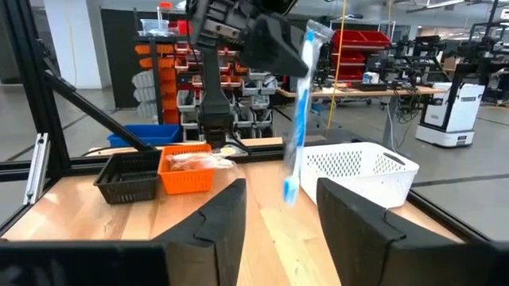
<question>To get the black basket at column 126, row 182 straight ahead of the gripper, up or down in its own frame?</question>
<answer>down</answer>
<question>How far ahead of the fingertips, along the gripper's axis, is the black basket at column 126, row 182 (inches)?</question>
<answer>~12.5 inches</answer>
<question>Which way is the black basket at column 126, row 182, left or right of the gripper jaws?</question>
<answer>left</answer>
